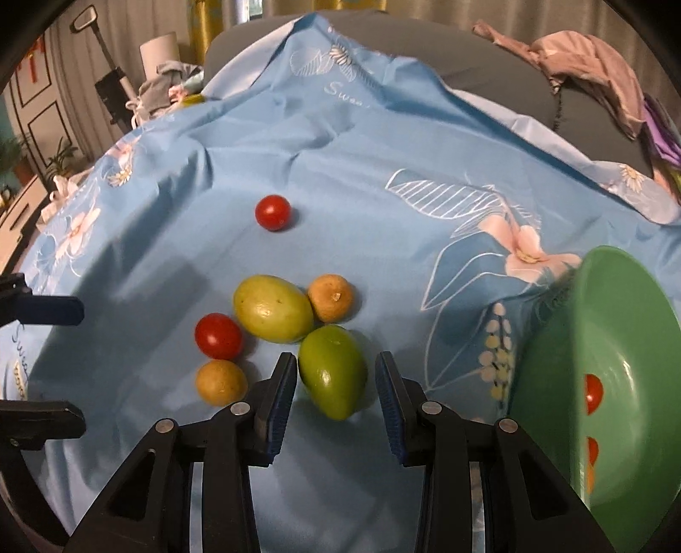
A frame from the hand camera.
### Is the gripper opening of 0.056 m too narrow to fit around the smooth green egg-shaped fruit at (334, 377)?
No.

### The glossy green plastic bowl at (553, 383) is fixed. To meet it, should the pale blue flowered cloth at (383, 141) go farther from the camera or closer to the camera? Reply with one of those two words.
Closer.

### From the viewpoint of the camera, is the glossy green plastic bowl at (553, 383) to the right or left of the smooth green egg-shaped fruit at (334, 377)?
Right.

### On screen, must the pale blue flowered cloth at (383, 141) move down or up to reach the smooth green egg-shaped fruit at (334, 377)?
Down.

### To bring the pale blue flowered cloth at (383, 141) to the glossy green plastic bowl at (553, 383), should the robot move it toward the left or the right side of the image?
Right.

### How does the smooth green egg-shaped fruit at (334, 377) compare with the pale blue flowered cloth at (383, 141) in distance from the camera? Answer closer or farther.
Closer.

### With the glossy green plastic bowl at (553, 383) as the fixed target, is the pale blue flowered cloth at (383, 141) moved down or up in the image?
Down.

